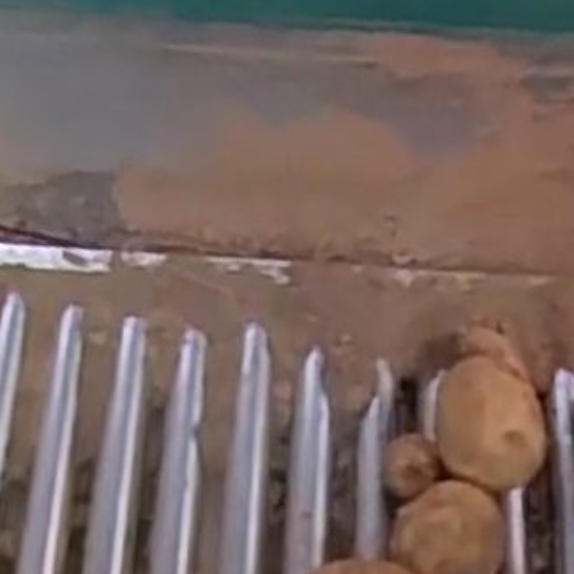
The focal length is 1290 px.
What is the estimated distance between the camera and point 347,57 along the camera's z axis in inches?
28.31

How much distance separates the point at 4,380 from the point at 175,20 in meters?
0.304

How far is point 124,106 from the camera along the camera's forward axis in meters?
0.657

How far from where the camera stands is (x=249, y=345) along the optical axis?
53.7cm

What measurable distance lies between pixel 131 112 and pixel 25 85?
0.206 feet

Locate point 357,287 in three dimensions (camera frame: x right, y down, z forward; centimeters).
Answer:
(3.0, 0.0, 54.9)

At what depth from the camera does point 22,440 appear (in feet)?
1.731

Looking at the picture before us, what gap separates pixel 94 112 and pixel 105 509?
0.223m

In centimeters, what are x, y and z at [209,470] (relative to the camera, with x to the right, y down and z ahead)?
(-3.1, 7.4, 52.5)

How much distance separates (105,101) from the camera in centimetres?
66.4

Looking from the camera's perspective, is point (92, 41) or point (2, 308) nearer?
point (2, 308)

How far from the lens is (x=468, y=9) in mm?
779

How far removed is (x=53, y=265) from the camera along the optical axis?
0.559 meters

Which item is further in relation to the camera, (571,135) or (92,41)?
(92,41)

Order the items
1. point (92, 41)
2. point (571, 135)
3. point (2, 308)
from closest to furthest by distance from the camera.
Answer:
point (2, 308) → point (571, 135) → point (92, 41)

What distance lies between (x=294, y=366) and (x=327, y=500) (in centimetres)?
6.0

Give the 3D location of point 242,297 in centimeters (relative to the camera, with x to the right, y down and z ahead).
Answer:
(-1.9, 0.4, 55.1)

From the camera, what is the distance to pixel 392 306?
1.784ft

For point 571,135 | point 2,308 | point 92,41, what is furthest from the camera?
point 92,41

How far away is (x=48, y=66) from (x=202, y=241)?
6.92 inches

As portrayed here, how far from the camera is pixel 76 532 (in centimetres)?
51.2

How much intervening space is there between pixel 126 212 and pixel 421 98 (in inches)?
7.36
